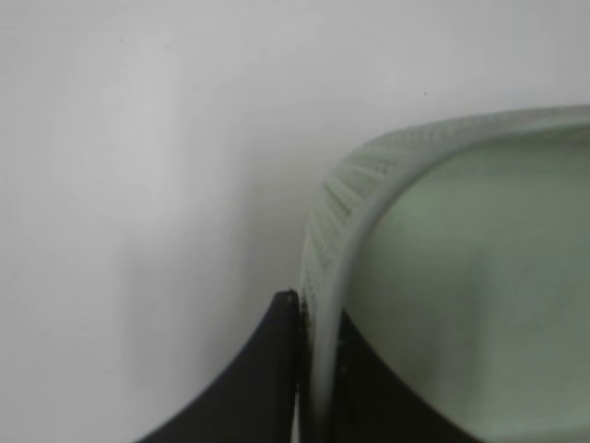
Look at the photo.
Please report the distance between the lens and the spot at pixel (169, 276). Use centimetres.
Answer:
That's 21.2 cm.
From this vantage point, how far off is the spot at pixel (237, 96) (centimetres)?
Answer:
About 20.5 cm from the camera.
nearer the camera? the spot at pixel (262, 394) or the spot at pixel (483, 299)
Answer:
The spot at pixel (262, 394) is closer.
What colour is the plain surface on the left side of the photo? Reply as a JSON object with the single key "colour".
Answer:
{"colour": "white"}
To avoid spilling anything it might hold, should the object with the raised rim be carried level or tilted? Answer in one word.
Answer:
Level
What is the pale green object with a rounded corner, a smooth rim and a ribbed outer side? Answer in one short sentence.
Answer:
It is an open container, such as a tray, dish or basket.
